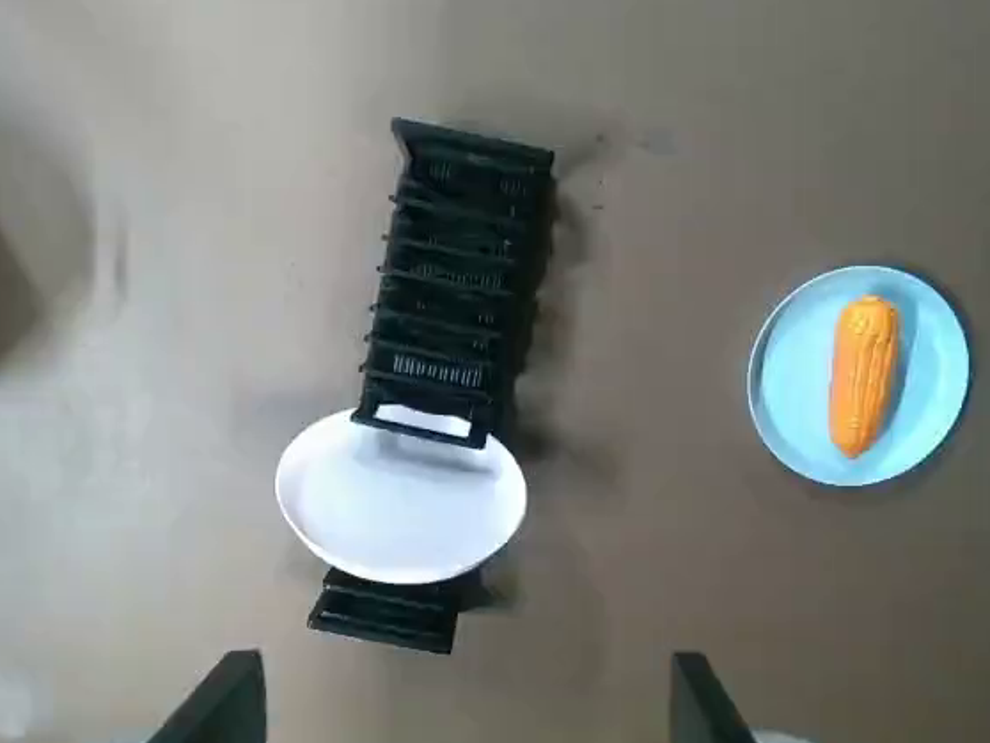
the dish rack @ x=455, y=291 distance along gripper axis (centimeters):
41
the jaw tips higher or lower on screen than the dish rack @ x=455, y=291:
lower
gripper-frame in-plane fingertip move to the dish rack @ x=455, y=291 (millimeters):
left by 36 and up by 109
